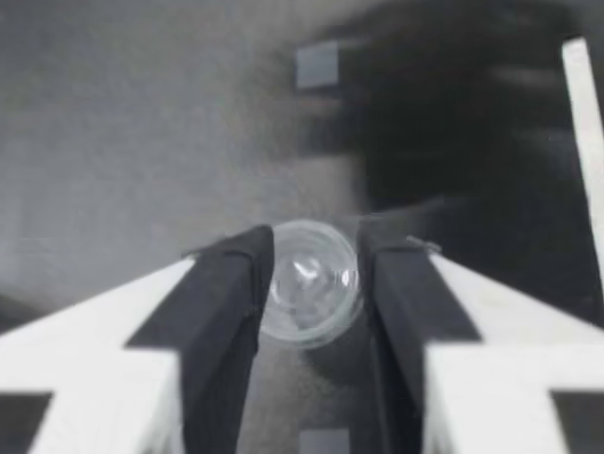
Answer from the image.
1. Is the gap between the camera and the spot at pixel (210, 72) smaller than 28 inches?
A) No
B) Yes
B) Yes
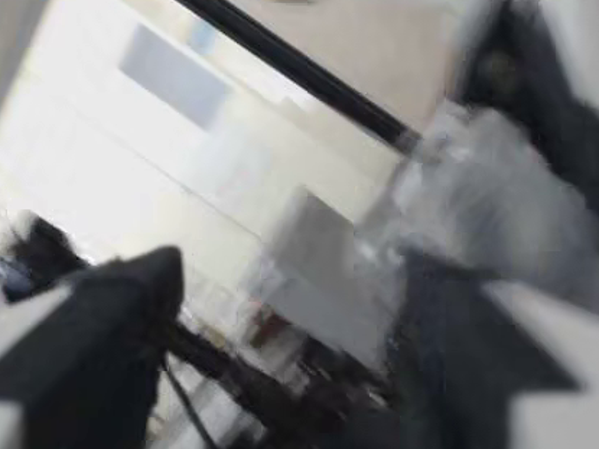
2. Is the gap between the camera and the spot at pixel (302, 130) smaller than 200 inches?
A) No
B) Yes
B) Yes
